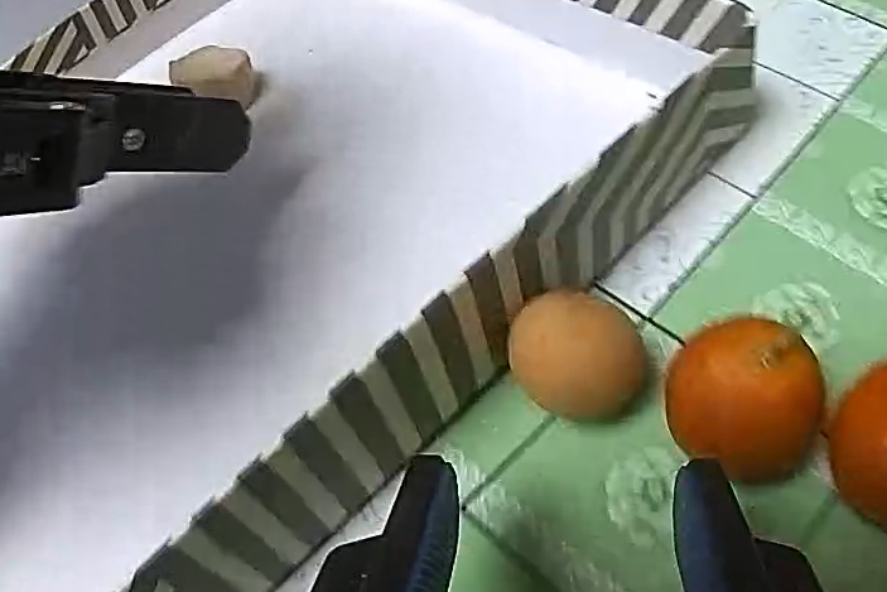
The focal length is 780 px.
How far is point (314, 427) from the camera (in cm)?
13.0
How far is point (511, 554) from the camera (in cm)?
14.5
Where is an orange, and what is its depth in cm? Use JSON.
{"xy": [743, 388], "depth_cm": 13.3}
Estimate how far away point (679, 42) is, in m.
0.210
